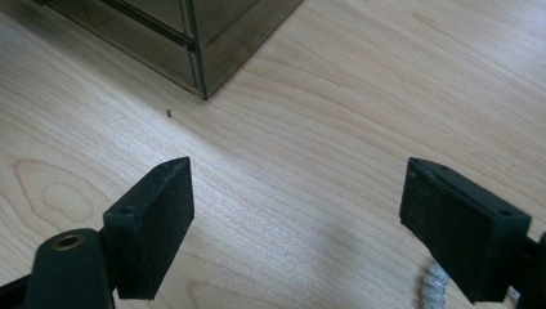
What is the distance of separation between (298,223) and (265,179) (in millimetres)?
26

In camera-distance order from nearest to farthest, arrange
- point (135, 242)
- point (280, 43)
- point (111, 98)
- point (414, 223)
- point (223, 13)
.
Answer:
point (135, 242) → point (414, 223) → point (223, 13) → point (111, 98) → point (280, 43)

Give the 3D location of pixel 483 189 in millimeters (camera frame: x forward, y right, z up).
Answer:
(70, 53, -9)

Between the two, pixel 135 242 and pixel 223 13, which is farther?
pixel 223 13

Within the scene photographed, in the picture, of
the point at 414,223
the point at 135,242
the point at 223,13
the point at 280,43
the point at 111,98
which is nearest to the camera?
the point at 135,242

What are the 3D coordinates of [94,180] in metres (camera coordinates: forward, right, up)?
(0.127, -0.081, -0.012)

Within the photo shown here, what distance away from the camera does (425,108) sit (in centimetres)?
16.5

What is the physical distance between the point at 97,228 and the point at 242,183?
0.065m

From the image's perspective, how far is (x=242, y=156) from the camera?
0.458 feet

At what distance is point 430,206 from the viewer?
78 millimetres

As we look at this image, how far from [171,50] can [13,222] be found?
0.325 feet

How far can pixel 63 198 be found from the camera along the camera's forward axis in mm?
122

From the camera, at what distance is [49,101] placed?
0.465 ft

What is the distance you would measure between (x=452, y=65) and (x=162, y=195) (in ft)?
0.642

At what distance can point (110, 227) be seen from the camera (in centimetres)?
6.2

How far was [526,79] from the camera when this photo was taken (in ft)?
0.603

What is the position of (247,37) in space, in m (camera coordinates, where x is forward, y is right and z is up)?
(0.152, -0.013, 0.063)

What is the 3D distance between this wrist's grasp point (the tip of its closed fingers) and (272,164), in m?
0.029

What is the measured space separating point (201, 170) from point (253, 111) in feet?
0.140

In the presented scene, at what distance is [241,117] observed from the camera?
0.490 ft

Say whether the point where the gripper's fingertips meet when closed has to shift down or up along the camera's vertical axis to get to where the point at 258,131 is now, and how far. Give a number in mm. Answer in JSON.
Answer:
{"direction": "up", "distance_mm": 18}

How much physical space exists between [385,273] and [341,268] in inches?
0.78

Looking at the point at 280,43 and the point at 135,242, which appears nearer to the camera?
the point at 135,242

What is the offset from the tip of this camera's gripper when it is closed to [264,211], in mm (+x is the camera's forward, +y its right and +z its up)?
(17, -12, -20)

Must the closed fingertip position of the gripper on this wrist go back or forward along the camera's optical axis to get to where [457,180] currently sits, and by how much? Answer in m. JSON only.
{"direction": "back", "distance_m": 0.039}

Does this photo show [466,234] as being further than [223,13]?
No

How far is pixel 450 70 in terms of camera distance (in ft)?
0.592
